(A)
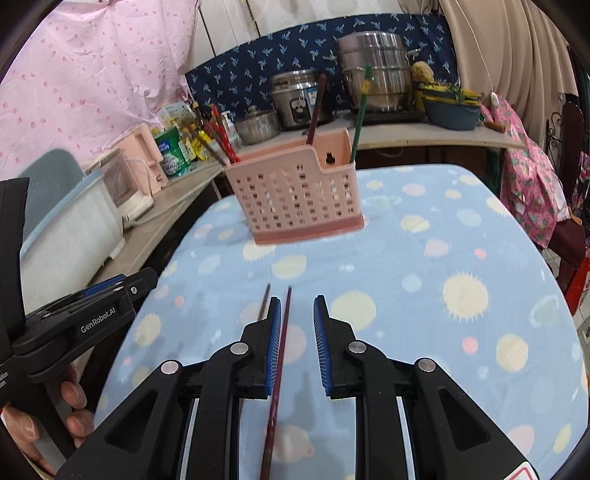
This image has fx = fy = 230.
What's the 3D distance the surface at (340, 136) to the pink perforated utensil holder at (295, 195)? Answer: Approximately 11.6 cm.
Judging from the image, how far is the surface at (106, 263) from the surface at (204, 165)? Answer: Approximately 58.2 cm.
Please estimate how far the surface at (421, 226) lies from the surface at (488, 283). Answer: Approximately 14.0 cm.
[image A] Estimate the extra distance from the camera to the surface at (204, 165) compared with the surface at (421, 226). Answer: Approximately 51.8 cm.
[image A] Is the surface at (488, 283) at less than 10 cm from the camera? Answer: No.
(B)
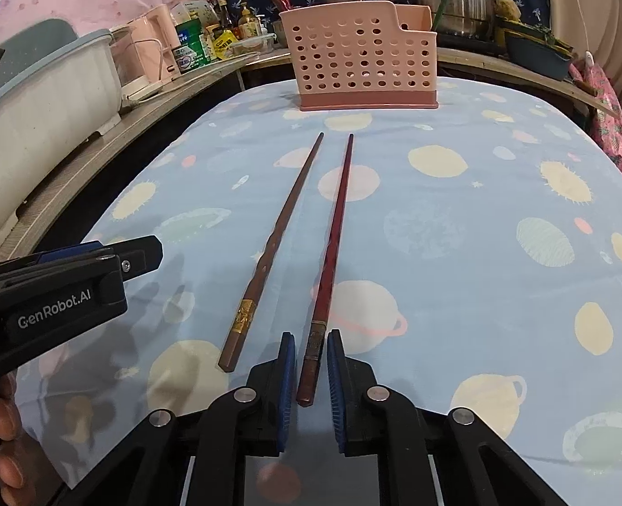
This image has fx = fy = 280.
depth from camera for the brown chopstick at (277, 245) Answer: Approximately 17.5 cm.
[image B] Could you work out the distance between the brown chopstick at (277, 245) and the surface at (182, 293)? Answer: Approximately 6.9 cm.
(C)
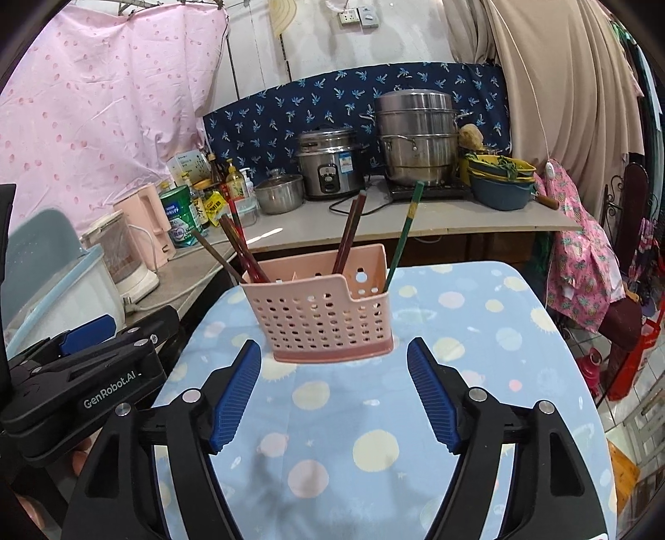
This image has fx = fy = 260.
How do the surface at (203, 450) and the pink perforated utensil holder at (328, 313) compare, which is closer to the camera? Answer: The surface at (203, 450).
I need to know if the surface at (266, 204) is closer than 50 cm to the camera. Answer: No.
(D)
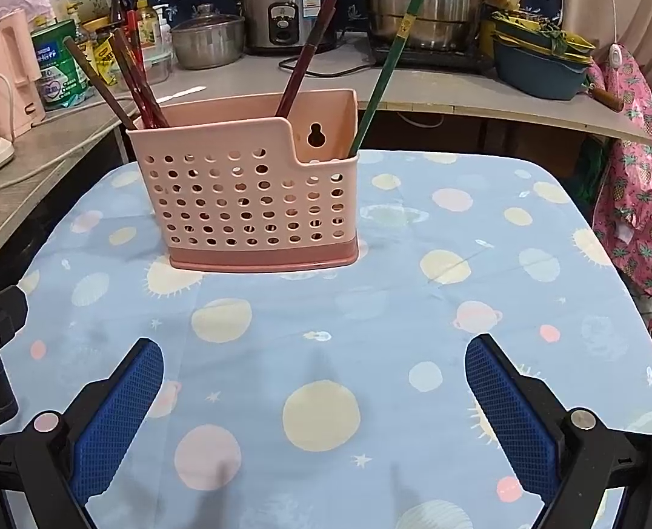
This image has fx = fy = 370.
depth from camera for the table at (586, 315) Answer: Approximately 28.3 cm.
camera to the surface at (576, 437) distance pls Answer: Approximately 5.7 cm.
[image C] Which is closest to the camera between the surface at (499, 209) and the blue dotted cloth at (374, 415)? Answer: The blue dotted cloth at (374, 415).
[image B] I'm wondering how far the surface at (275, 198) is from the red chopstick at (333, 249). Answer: Approximately 7.5 cm.
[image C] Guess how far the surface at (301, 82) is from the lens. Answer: Approximately 87.7 cm.
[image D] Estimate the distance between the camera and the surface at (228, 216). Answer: Approximately 31.0 cm.
